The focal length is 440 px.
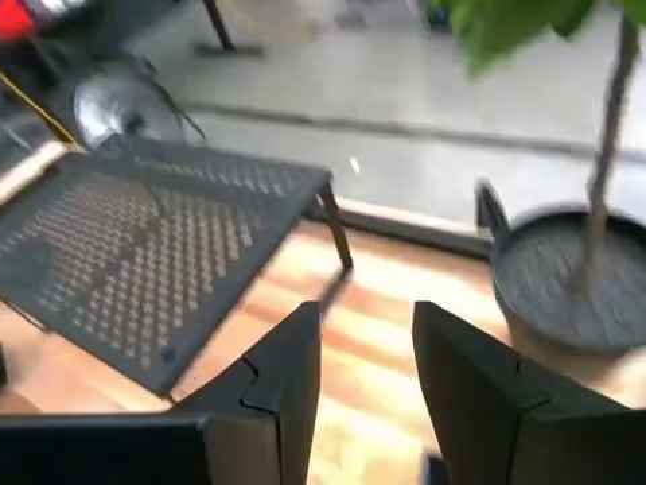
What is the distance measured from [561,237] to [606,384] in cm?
12.1

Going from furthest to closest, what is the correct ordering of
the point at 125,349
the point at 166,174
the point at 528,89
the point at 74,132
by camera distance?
the point at 528,89
the point at 74,132
the point at 166,174
the point at 125,349

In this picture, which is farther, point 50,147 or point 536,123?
point 536,123

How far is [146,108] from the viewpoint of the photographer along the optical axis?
209.1 cm

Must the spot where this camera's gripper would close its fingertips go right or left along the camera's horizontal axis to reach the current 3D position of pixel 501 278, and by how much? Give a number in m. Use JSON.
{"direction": "right", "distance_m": 0.115}

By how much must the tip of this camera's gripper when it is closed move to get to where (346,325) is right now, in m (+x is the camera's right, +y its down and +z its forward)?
(0.011, 0.062, 0.317)

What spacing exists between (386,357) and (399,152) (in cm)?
173.0

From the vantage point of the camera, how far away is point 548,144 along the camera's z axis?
6.004ft

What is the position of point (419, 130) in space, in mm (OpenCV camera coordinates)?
(467, -544, 2102)

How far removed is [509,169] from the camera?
1779 mm

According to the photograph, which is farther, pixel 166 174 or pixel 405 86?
pixel 405 86

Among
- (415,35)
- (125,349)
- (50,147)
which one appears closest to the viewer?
(125,349)

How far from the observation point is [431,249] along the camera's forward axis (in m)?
0.46

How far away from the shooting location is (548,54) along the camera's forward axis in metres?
2.29

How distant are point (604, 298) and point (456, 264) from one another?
0.17 m

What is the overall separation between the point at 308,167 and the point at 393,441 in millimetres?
236

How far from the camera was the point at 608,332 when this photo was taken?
26.9 cm

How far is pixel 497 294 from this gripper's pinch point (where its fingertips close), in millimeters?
231

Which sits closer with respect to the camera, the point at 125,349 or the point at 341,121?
the point at 125,349

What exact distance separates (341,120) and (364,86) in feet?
1.12

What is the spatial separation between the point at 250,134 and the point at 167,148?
79.51 inches

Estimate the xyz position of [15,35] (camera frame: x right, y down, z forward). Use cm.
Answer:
(-138.6, -93.1, 197.1)

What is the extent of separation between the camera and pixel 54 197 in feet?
1.51

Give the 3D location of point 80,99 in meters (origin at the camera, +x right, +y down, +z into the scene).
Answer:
(-1.019, -0.602, 1.834)

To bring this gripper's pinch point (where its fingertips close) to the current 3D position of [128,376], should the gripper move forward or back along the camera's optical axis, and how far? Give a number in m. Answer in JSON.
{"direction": "forward", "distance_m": 0.170}

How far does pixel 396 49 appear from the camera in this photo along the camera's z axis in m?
2.71

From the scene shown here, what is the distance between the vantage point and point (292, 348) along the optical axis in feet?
0.25
